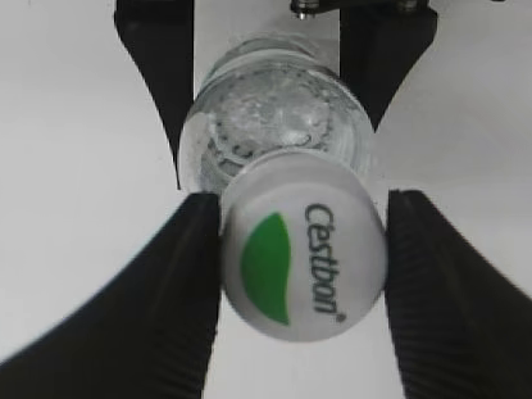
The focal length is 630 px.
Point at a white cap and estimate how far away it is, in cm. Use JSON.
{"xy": [304, 236], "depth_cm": 10.4}
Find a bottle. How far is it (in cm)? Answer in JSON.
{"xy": [276, 136], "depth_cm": 15.4}
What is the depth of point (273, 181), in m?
0.106
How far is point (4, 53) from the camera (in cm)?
27.1
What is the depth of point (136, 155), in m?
0.281
